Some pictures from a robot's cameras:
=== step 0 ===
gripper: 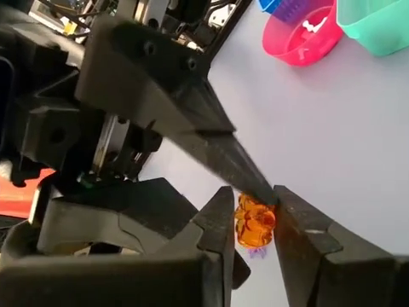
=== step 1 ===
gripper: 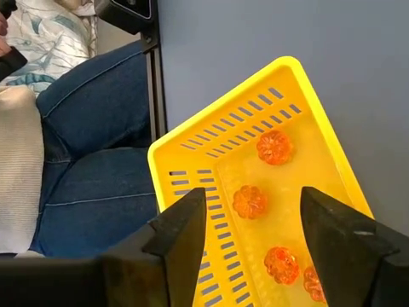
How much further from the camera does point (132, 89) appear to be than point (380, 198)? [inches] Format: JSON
{"estimate_in": 15.8}

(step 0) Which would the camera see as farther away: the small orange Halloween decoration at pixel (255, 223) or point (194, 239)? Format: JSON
{"estimate": "small orange Halloween decoration at pixel (255, 223)"}

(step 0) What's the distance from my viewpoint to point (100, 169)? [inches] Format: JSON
{"estimate_in": 5.5}

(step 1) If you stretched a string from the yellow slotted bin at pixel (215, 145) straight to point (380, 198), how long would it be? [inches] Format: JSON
{"estimate_in": 4.3}

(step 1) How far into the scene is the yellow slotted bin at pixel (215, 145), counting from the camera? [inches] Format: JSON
{"estimate_in": 7.7}

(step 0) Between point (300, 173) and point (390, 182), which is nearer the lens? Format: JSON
{"estimate": "point (390, 182)"}

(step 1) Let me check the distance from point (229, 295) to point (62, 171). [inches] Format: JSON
{"estimate_in": 19.8}

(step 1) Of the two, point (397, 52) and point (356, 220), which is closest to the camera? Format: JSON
{"estimate": "point (356, 220)"}

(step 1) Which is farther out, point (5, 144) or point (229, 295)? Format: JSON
{"estimate": "point (5, 144)"}

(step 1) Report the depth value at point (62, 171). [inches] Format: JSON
{"estimate_in": 22.8}

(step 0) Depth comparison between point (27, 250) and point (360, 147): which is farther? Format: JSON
{"estimate": "point (360, 147)"}

